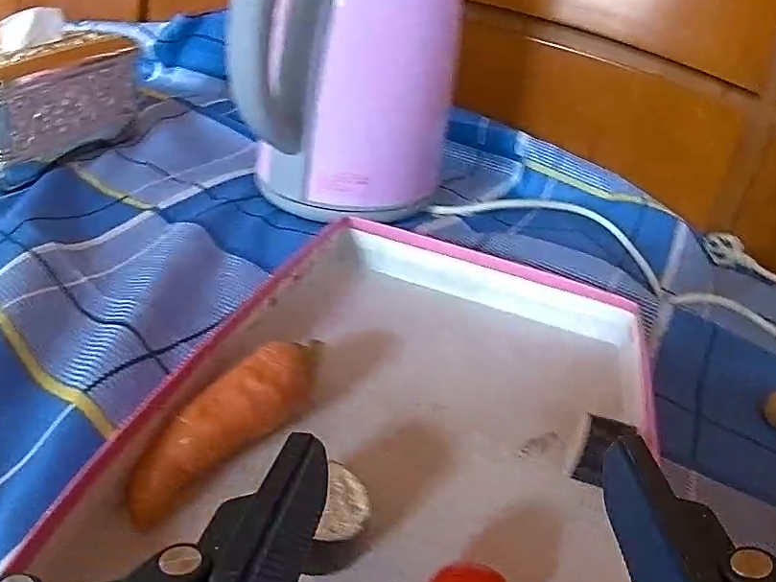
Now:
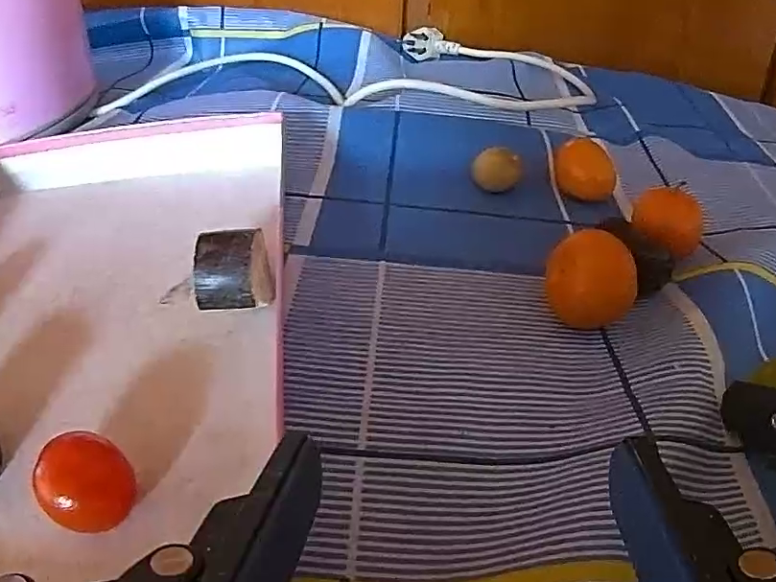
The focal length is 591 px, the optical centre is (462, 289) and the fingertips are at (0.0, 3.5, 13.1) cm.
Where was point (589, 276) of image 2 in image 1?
out of view
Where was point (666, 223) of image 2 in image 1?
out of view
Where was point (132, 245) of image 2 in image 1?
[489, 380]
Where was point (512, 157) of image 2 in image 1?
out of view
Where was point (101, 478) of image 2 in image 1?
out of view
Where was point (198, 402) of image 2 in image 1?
[553, 559]
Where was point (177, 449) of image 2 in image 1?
out of view
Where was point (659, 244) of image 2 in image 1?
out of view
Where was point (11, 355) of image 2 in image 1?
[367, 445]
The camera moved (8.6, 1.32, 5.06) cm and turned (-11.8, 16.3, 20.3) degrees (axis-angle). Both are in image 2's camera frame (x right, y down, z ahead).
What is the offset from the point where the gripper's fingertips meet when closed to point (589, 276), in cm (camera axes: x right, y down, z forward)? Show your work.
In image 1: out of view, so can't triangulate
Depth by eye ≈ 22.4 cm
Right of the camera = (x - centre x) · depth / focal length = (589 - 462) · 22.4 / 591 = 4.8 cm
Down from the camera = (y - centre y) · depth / focal length = (276 - 289) · 22.4 / 591 = -0.5 cm
From the fingertips = (right, down, depth) - fingertips = (4.8, -0.5, 22.4) - (0.0, 3.5, 13.1) = (4.8, -4.0, 9.3) cm
Between the fingers? no
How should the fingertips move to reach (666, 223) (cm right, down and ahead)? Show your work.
In image 1: out of view, so can't triangulate
Depth by eye ≈ 27.9 cm
Right of the camera ≈ 10.1 cm
Down from the camera ≈ -3.2 cm
From the fingertips = (right, down, depth) - fingertips = (10.1, -3.2, 27.9) - (0.0, 3.5, 13.1) = (10.1, -6.7, 14.8) cm
Between the fingers? no
